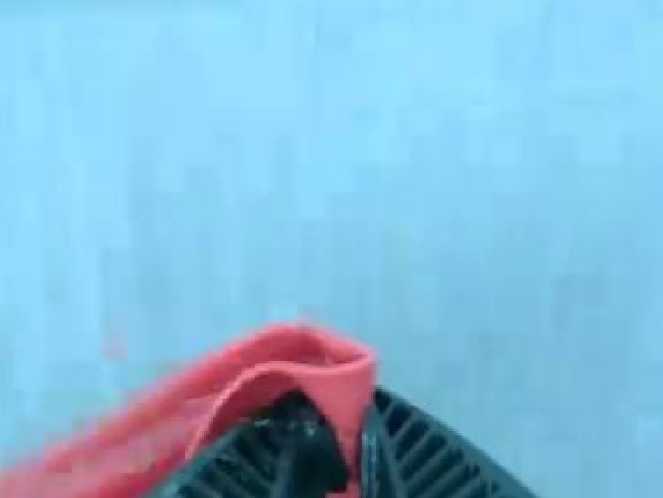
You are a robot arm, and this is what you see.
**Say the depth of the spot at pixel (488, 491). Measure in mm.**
100 mm.

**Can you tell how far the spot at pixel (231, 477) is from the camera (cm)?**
10.7 cm.

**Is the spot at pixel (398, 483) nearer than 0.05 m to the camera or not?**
no

